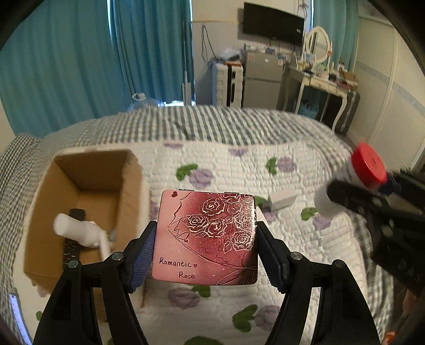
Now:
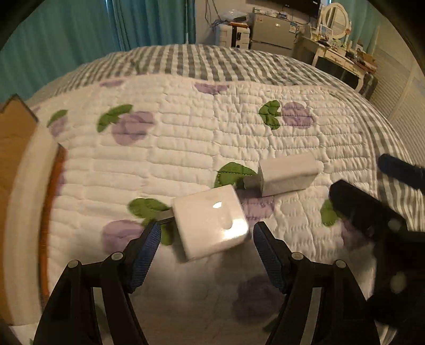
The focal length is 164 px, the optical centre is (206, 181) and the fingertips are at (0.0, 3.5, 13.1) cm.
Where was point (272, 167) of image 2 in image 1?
[275, 197]
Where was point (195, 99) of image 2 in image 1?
[231, 160]
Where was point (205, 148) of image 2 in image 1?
[241, 189]
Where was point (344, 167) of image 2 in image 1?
[313, 190]
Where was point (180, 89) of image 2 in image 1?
[221, 153]
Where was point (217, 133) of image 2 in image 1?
[245, 181]
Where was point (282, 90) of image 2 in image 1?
[277, 149]
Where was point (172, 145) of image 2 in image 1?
[226, 189]
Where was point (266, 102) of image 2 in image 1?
[268, 159]
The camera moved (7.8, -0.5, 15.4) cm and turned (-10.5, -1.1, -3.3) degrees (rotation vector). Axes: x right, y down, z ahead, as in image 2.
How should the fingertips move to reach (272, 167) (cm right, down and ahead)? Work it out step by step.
Same point in image 1: (275, 197)
Lens distortion: small
With the camera's turn undone = (275, 197) rotated by (10.5, 1.1, 3.3) degrees = (278, 171)
Parallax in x = 278 - 272 = 6 px, too small to triangulate
Estimated depth ~ 12.7 cm
Right of the camera ~ 5.5 cm
Down from the camera ~ -1.2 cm
From the fingertips = (right, down, depth) - fingertips = (5.5, -1.2, 12.7) - (0.0, 3.5, 13.1) = (5.5, -4.7, -0.4) cm
If I closed now, would that point be between the fingertips? no
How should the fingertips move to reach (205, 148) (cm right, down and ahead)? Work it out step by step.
Same point in image 1: (241, 189)
Lens distortion: small
With the camera's turn undone = (241, 189) rotated by (10.5, 1.1, 3.3) degrees = (245, 161)
Parallax in x = 245 - 205 = 40 px
Pixels from centre = 245 - 206 = 39 px
Depth = (focal length * move right - pixels from centre * move ahead) / parallax = (164 * 7.8 - 39 * 15.4) / 40 = (1279.2 - 600.6) / 40 = 678.6 / 40 = 17.0 cm
Right of the camera = (x - centre x) * depth / focal length = (205 - 206) * 17.0 / 164 = -0.1 cm
Down from the camera = (y - centre y) * depth / focal length = (148 - 181) * 17.0 / 164 = -3.4 cm
From the fingertips = (right, down, depth) - fingertips = (-0.1, -3.4, 17.0) - (0.0, 3.5, 13.1) = (-0.1, -6.9, 3.9) cm
If I closed now, would that point be between the fingertips? no
